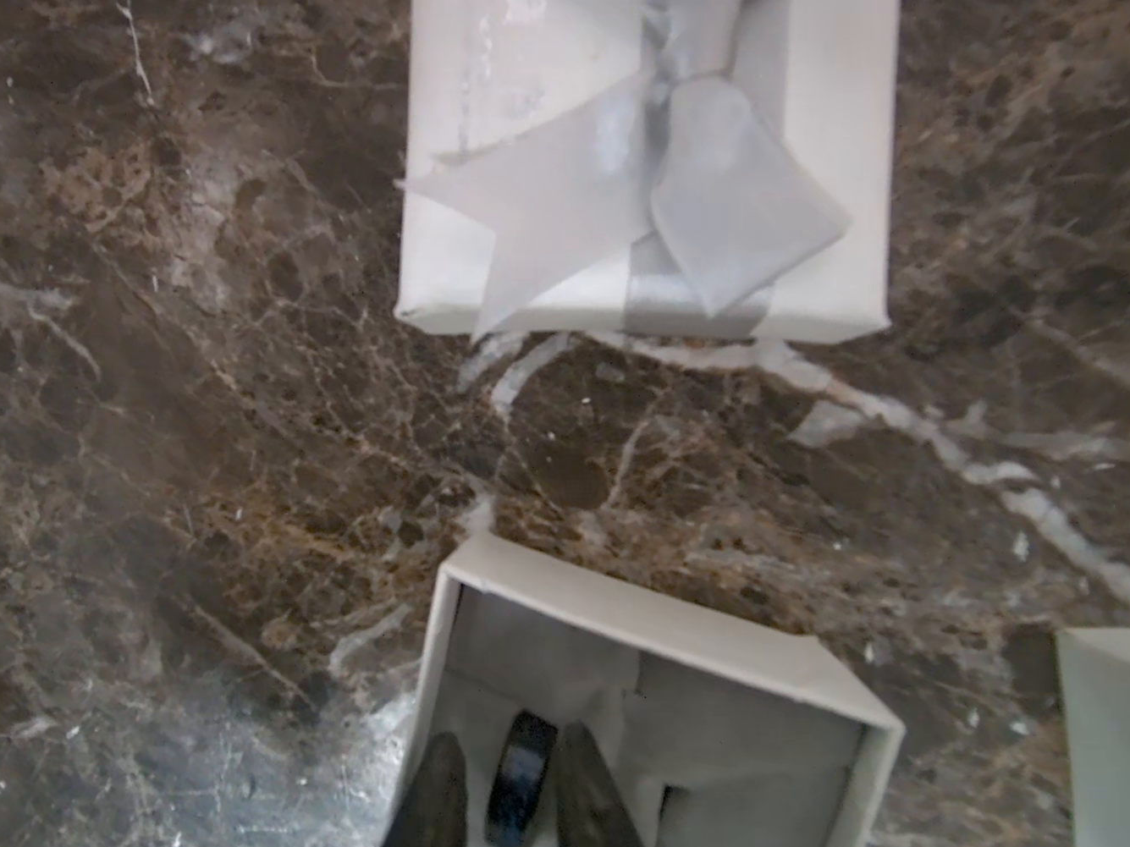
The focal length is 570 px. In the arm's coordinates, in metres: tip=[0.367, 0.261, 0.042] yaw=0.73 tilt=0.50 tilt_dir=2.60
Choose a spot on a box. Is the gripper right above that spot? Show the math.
Box: pixel (514, 46)
Spot straight below the gripper: (512, 760)
Offset right in the image ≈ 0.001 m
Offset up in the image ≈ 0.103 m
Image right, in the arm's axes = (cos(yaw), sin(yaw)) = (cos(0.73), sin(0.73)) = (0.745, 0.667)
Image up, in the arm's axes = (-sin(yaw), cos(yaw)) = (-0.667, 0.745)
Move = offset right * image right + offset up * image up = 0.001 * (0.745, 0.667) + 0.103 * (-0.667, 0.745) = (-0.068, 0.077) m
Goal = tip + move = (0.367, 0.261) + (-0.068, 0.077) = (0.299, 0.338) m
Length of the move = sqrt((-0.068)^2 + 0.077^2) = 0.103 m
Lined up (within 0.02 m)? 0.103 >= 0.02, so no
